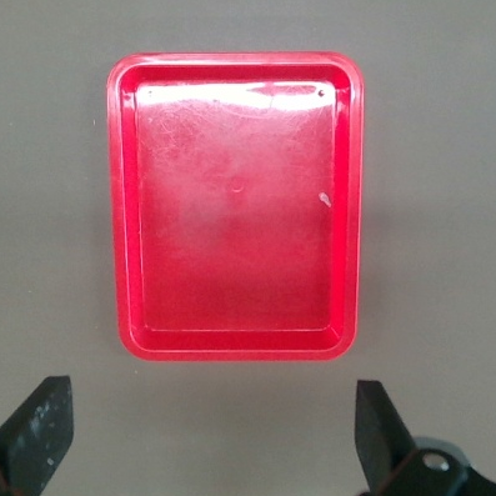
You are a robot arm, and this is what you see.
What's the camera's distance to the tray seen at (236, 206)? Answer in a sentence.

The camera is 21.4 inches from the tray seen at (236, 206).

I'm wondering whether the tray seen at (236, 206) is less wide than 6.5 inches. Reply YES or NO.

NO.

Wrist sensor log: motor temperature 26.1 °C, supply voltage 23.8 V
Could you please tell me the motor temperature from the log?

26.1 °C

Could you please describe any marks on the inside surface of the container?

It has faint scratches and scuffs, along with a small pale mark near the right side.

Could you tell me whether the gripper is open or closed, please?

It is open.

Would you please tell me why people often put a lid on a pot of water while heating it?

A lid traps heat and steam, so the water comes to the boil faster.

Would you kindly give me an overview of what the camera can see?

An empty red rectangular tray with rounded corners rests on a plain grey surface. Two dark gripper fingers reach in from the lower left and lower right corners, and light reflects off the tray's glossy upper edge.

